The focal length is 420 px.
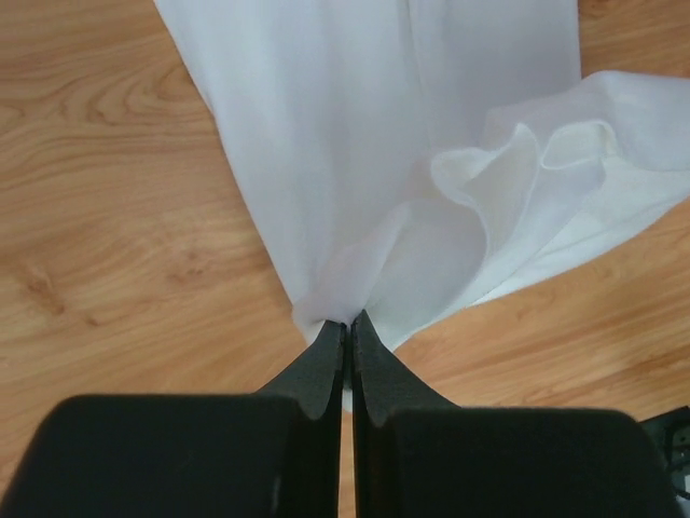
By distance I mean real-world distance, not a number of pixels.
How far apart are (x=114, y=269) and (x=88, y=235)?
2.4 centimetres

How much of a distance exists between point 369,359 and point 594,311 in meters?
0.31

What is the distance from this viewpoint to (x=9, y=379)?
0.27 m

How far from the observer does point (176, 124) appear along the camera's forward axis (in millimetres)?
234

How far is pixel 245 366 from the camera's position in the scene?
0.977 feet

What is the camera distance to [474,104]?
259 mm

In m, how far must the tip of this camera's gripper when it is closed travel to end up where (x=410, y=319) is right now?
0.02

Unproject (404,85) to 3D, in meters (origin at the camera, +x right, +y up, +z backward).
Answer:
(0.031, 0.104, -0.248)

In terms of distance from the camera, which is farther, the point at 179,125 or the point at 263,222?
the point at 263,222

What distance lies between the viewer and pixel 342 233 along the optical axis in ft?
0.89

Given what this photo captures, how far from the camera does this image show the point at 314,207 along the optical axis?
0.868 feet

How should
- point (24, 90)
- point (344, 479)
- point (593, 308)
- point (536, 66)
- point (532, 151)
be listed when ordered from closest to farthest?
1. point (344, 479)
2. point (532, 151)
3. point (24, 90)
4. point (536, 66)
5. point (593, 308)

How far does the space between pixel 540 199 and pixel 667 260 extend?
256 millimetres

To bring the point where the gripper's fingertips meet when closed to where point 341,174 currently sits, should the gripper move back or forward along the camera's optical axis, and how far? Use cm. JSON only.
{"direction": "forward", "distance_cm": 11.2}

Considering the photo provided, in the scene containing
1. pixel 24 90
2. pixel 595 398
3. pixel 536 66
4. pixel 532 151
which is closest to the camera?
pixel 532 151

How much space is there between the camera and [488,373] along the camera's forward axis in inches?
13.38

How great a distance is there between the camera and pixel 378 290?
144mm

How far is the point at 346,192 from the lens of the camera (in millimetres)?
265

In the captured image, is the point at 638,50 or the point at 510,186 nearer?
the point at 510,186

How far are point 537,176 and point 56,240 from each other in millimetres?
259

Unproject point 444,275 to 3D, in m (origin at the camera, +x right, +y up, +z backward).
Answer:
(0.033, -0.005, -0.150)

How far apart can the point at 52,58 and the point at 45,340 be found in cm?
16.8

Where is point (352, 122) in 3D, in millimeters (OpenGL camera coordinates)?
(0, 83, -251)

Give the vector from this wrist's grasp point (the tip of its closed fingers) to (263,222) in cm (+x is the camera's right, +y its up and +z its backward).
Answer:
(-5.4, 4.5, -11.3)

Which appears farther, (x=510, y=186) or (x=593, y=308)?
(x=593, y=308)

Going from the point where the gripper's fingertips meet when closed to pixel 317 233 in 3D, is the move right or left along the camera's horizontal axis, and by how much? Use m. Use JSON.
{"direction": "left", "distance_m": 0.021}

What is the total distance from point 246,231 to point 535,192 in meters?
0.17
